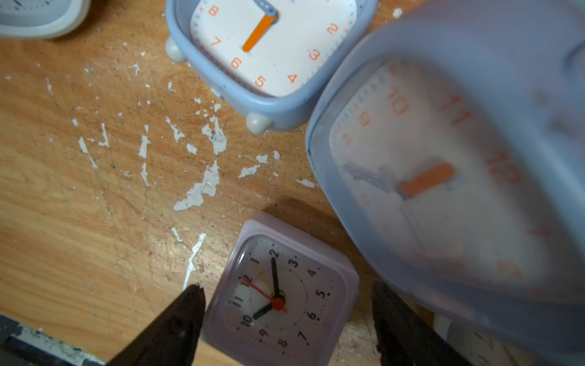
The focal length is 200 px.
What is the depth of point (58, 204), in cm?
13.7
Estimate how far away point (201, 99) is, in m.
0.14
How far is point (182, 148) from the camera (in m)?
0.14
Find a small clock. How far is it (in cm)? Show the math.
Position in the image: (285, 296)
Endpoints: (223, 273), (342, 328)
Size in the image = √((342 - 223)² + (328 - 273)²) = 131 px
Actual size ≈ 6.1 cm
Depth = focal length · actual size / size in the image = 200 · 6.1 / 131 = 9.3 cm
